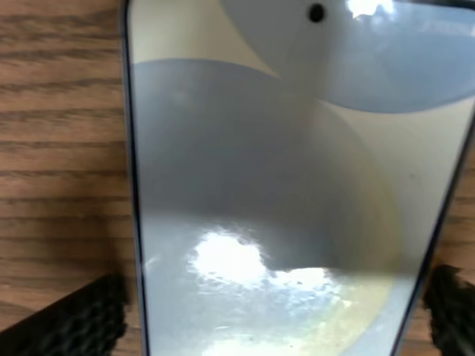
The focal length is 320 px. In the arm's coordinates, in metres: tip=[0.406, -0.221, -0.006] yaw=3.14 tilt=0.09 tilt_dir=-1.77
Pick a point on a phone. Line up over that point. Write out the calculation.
Phone: pixel (305, 178)
Spot straight below the gripper: (262, 292)
Gap right in the image ≈ 0.010 m
Gap up in the image ≈ 0.039 m
Image right, in the arm's axes = (cos(yaw), sin(yaw)) = (cos(3.14), sin(3.14)) = (-1.000, 0.002)
Image up, in the arm's axes = (-sin(yaw), cos(yaw)) = (-0.002, -1.000)
Move = gap right · image right + gap up · image up = 0.010 · (-1.000, 0.002) + 0.039 · (-0.002, -1.000) = (-0.010, -0.039) m
Target = tip + move = (0.406, -0.221) + (-0.010, -0.039) = (0.396, -0.260) m
Distance to move = √((-0.010)² + (-0.039)²) = 0.040 m
Lined up to begin with (within 0.02 m)? 0.040 ≥ 0.02, so no
